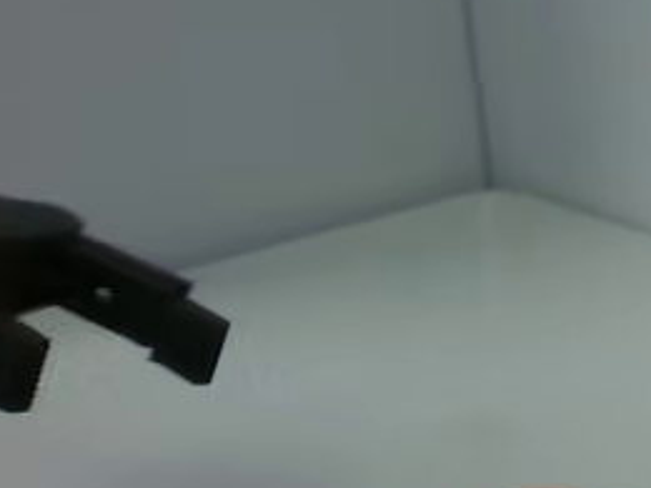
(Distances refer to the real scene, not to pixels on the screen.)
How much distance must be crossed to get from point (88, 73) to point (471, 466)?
0.408 metres

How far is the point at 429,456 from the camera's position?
61.8cm

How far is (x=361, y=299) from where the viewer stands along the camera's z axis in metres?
0.829

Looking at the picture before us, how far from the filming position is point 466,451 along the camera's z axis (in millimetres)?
614

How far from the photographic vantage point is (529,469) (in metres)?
0.588

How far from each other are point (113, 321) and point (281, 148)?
1.795 ft

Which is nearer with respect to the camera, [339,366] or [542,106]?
[339,366]

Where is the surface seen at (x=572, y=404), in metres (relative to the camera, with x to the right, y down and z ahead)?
(0.105, 0.068, 0.643)

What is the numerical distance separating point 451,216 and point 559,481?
1.325ft

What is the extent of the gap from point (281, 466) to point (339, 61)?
39.6cm

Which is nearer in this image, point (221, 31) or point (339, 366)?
point (339, 366)

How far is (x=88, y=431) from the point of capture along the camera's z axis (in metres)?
0.713

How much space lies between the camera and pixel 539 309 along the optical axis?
0.765 m

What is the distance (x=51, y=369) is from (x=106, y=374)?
0.039 metres

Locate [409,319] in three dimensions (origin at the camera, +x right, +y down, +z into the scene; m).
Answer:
(0.043, 0.039, 0.784)

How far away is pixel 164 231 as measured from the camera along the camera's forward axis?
0.943 m

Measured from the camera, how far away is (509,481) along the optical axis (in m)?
0.582

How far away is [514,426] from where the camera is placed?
63.0 centimetres

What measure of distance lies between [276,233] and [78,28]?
0.184 m

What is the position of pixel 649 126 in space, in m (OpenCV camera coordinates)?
(0.179, -0.065, 0.829)
